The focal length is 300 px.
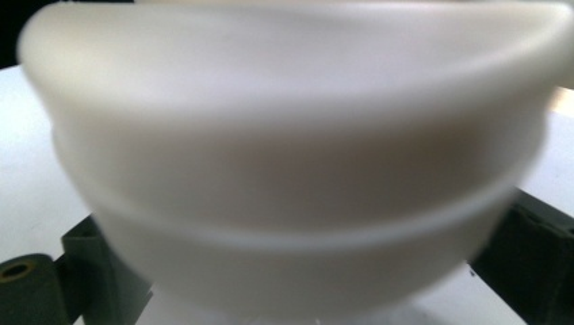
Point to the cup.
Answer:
[298, 156]

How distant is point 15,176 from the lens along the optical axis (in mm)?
190

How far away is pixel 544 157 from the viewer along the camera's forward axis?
0.195 metres

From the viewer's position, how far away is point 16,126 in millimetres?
234

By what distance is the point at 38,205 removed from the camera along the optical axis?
0.172 m

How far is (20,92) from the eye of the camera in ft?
0.907

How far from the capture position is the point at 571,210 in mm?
162

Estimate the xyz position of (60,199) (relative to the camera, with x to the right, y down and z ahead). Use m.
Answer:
(-0.136, 0.023, 0.176)

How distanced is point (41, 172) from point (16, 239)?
0.055 m

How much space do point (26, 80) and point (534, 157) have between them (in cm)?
45.4

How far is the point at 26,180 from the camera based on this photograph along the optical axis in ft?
0.615

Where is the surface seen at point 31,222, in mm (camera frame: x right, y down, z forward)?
(-142, 34, 163)

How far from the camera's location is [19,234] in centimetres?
15.7
